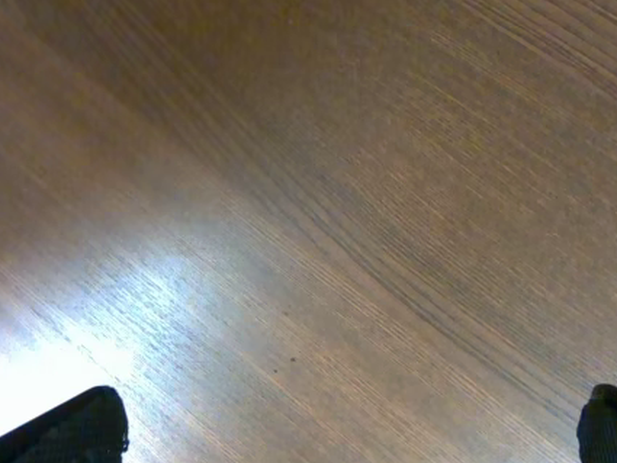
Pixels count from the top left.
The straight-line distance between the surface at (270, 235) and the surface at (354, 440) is 15.3 cm.
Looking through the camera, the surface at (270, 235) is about 32.7 cm away.
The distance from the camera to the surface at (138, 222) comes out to 36.9 cm.
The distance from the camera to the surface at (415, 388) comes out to 29.9 cm.
